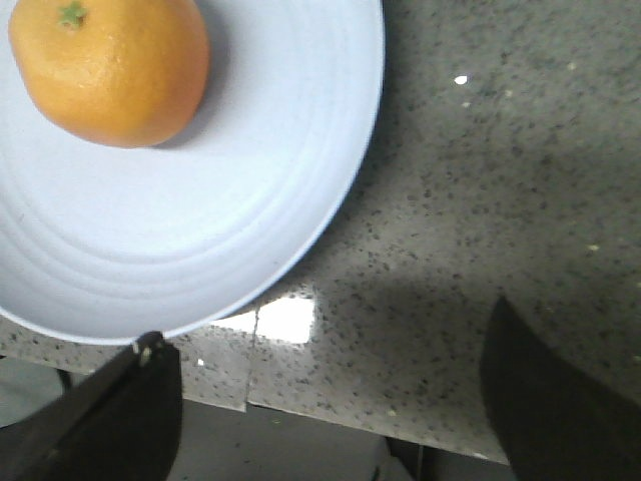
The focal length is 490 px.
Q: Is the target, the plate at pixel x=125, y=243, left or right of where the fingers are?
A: Left, as far as I can tell.
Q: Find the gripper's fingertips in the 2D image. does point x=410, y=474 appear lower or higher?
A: In the 2D image, point x=410, y=474 appears lower than the gripper's fingertips.
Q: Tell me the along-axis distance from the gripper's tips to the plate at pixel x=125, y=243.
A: 11.3 centimetres more.
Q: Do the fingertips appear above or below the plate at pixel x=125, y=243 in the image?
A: The fingertips appear below the plate at pixel x=125, y=243 in the image.
